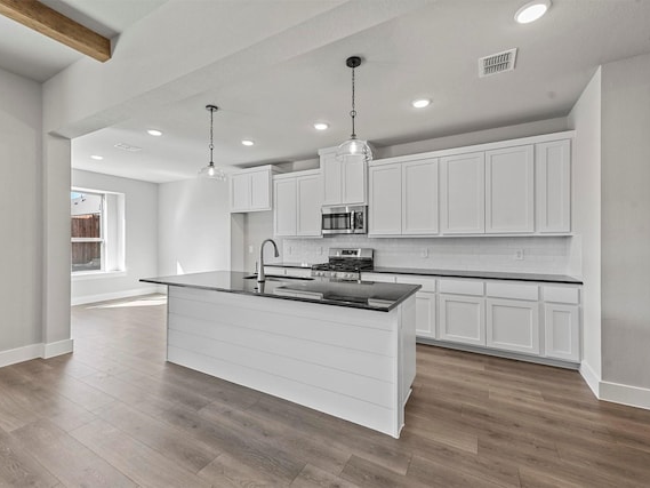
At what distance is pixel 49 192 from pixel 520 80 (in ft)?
15.3

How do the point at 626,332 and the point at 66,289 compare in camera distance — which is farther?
the point at 66,289

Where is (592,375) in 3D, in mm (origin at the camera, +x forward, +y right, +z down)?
(2795, 2225, 1095)

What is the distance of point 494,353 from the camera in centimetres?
358

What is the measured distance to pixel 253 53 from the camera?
1933 millimetres

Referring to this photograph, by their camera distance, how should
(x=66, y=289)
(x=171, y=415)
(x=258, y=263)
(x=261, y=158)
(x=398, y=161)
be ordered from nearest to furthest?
(x=171, y=415) < (x=258, y=263) < (x=66, y=289) < (x=398, y=161) < (x=261, y=158)

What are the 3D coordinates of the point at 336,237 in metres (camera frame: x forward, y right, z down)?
(5.18, 0.17, -0.11)

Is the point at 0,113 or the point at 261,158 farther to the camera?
the point at 261,158

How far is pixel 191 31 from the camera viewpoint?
2.10 metres

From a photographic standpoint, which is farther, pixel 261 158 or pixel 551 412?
pixel 261 158

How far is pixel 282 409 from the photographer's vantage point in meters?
2.37

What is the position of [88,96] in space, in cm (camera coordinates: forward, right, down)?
(285, -211, -131)

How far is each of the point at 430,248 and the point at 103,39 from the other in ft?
13.4

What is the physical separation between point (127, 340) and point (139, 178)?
14.4 feet

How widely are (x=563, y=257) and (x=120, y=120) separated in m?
4.73

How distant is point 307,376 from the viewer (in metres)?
2.42

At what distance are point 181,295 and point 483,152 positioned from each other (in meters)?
3.61

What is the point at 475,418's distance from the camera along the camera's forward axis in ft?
7.53

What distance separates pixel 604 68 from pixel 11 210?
17.6ft

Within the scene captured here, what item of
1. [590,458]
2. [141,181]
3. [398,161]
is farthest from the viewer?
[141,181]

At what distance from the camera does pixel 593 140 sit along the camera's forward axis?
276 centimetres

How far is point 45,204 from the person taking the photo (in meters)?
3.32

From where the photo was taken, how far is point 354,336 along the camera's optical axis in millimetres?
2218
